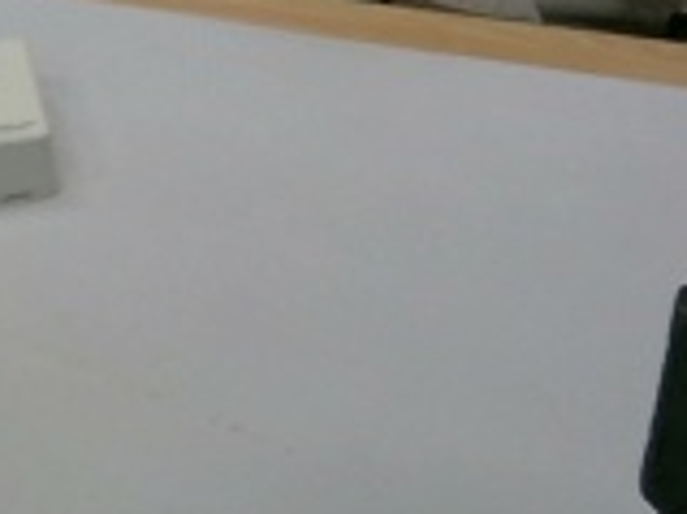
I need to know which is nearer the camera, pixel x=555, y=364 or pixel x=460, y=136. Answer: In the depth comparison of pixel x=555, y=364 and pixel x=460, y=136, the closer one is pixel x=555, y=364.
Which is the far one, pixel x=408, y=282 or pixel x=378, y=395? Answer: Between pixel x=408, y=282 and pixel x=378, y=395, the more distant from the lens is pixel x=408, y=282.
If you stretched a string from pixel x=378, y=395 straight to pixel x=408, y=282, how long would it be, in cm? No need to be exact. Answer: A string stretched from pixel x=378, y=395 to pixel x=408, y=282 would measure 5 cm.
